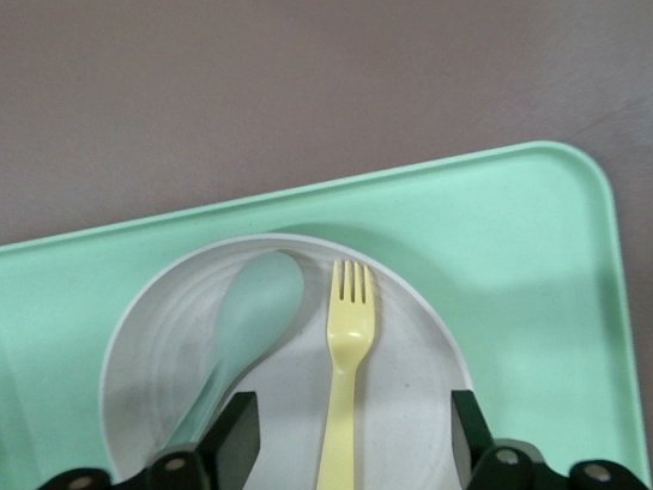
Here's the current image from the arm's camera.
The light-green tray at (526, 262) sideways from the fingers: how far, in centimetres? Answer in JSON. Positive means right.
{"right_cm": 8.5}
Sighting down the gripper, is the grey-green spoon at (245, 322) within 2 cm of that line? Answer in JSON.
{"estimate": false}
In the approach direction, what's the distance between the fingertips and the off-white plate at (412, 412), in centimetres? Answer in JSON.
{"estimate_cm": 8.4}
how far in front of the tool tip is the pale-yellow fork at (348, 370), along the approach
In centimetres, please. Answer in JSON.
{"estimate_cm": 8.0}
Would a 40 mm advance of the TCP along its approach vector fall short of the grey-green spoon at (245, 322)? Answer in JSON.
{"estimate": true}
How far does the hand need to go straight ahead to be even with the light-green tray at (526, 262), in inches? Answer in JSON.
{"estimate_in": 3.2}
